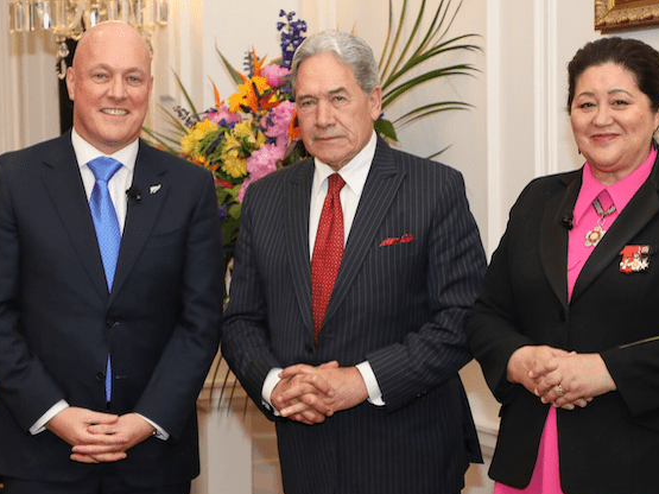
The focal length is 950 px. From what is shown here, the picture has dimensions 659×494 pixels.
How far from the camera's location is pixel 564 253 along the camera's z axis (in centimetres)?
193

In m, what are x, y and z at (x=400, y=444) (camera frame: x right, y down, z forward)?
(0.16, 0.44, 2.13)

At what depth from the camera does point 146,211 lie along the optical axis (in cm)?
220

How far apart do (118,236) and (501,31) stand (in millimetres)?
1318

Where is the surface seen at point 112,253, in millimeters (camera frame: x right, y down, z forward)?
(-498, 15, 2187)

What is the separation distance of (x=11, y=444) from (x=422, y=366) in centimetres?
94

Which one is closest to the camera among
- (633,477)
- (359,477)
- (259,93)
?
(633,477)

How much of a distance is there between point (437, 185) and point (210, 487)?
187 cm

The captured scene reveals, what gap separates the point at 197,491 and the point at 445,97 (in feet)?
5.90

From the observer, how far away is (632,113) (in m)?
1.87

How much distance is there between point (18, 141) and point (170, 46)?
1.68 metres

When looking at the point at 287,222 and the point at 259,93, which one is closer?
the point at 287,222

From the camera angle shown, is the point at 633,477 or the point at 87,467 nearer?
the point at 633,477

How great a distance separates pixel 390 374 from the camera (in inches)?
81.1

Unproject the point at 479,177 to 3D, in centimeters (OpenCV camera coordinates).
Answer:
(46, -21, 290)

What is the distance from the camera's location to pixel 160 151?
7.72 feet

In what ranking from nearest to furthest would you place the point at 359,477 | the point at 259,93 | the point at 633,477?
the point at 633,477 → the point at 359,477 → the point at 259,93

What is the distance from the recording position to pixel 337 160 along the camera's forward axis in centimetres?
225

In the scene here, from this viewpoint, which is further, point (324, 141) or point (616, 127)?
point (324, 141)

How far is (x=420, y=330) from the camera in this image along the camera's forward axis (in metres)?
2.14

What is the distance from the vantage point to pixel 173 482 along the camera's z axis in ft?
7.17

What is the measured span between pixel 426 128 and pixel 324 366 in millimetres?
1261

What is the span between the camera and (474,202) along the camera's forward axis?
9.64ft
